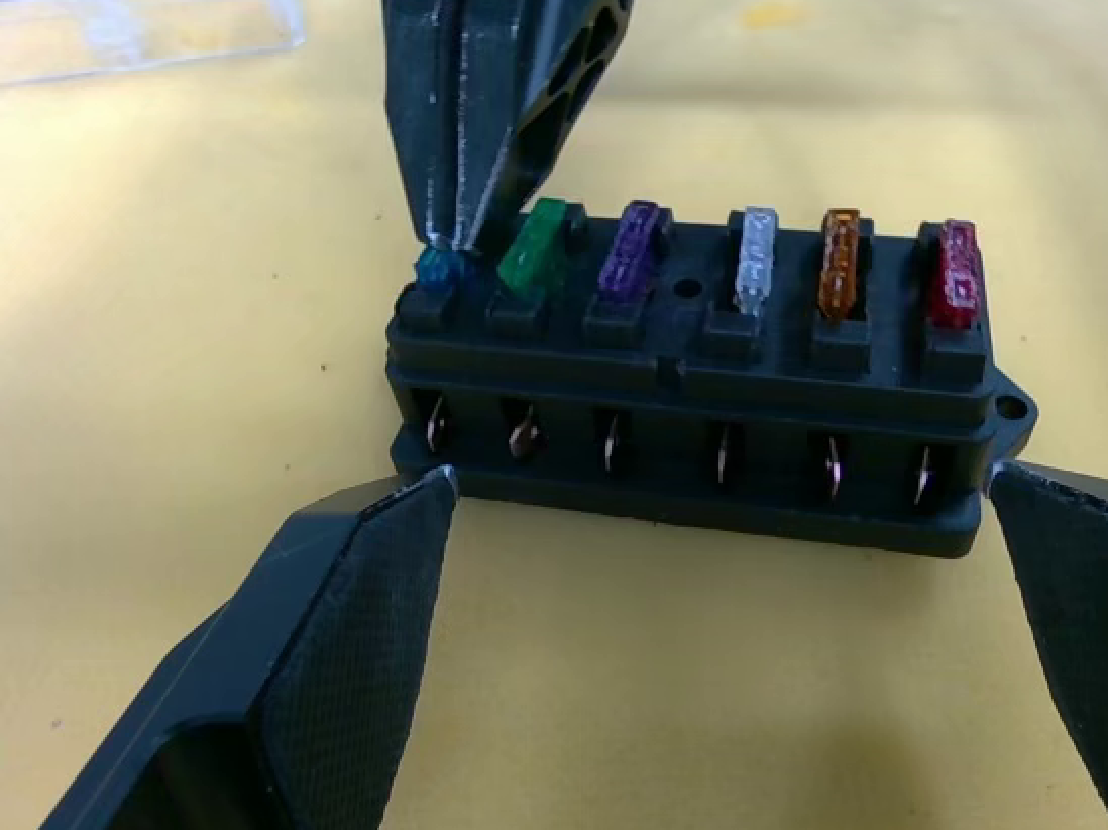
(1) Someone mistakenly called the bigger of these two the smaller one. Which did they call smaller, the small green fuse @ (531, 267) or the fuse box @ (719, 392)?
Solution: the fuse box
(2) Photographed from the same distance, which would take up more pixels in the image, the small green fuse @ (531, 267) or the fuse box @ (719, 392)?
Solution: the fuse box
